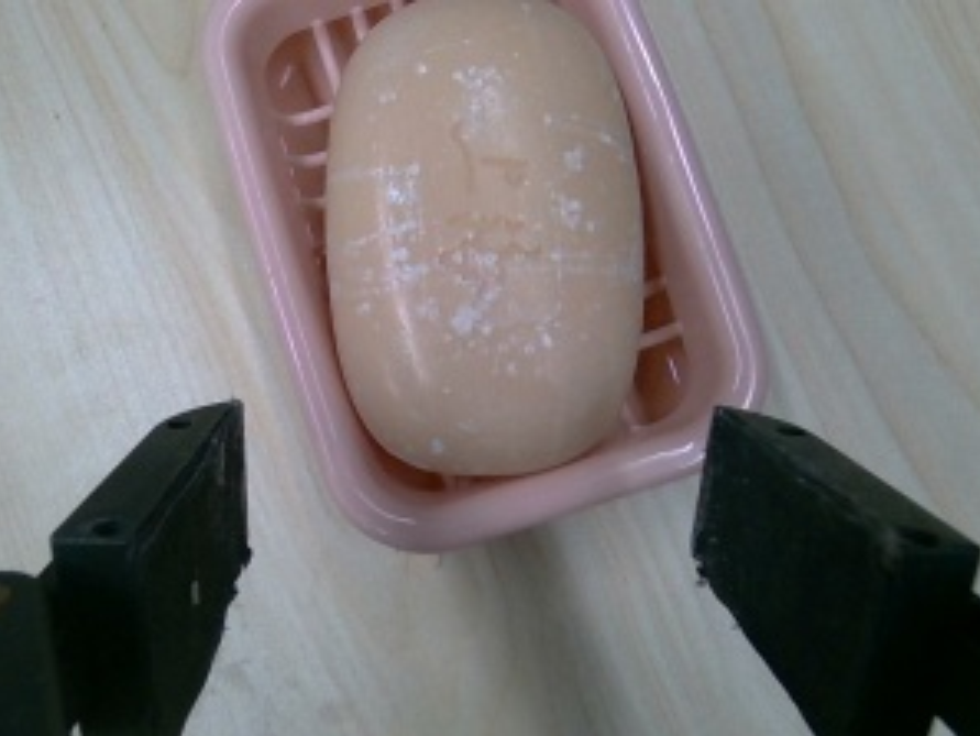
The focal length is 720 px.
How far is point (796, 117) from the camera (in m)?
0.166
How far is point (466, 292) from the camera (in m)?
0.123
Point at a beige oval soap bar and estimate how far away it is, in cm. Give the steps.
Pixel: (483, 189)
Opposite edges: (328, 237), (641, 237)
Size in the image = 641 − 328 = 313 px
True size ≈ 5.6 cm
Depth = focal length × true size / size in the image = 720 × 5.6 / 313 = 12.9 cm
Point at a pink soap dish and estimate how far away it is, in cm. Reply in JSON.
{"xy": [278, 41], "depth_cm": 14.5}
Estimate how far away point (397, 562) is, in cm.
16.2
